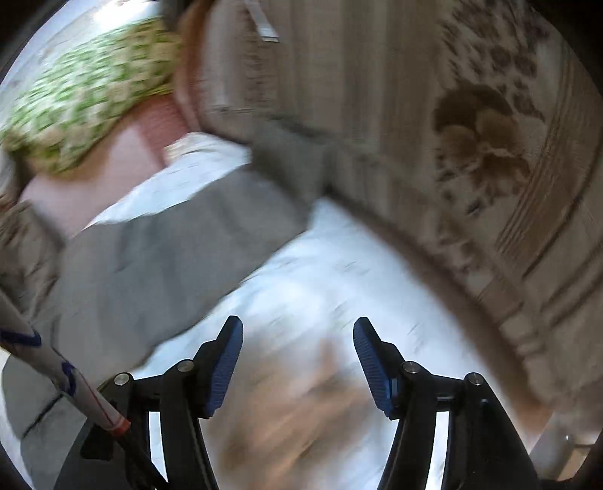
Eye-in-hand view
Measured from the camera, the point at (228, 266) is 8 inches away.
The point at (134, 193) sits 14 inches from the camera.
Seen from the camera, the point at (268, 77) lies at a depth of 8 inches.
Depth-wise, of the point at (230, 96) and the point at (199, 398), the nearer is the point at (199, 398).
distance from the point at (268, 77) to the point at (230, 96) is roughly 5 inches
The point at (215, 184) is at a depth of 11 inches.
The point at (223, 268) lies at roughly 8 inches from the camera.
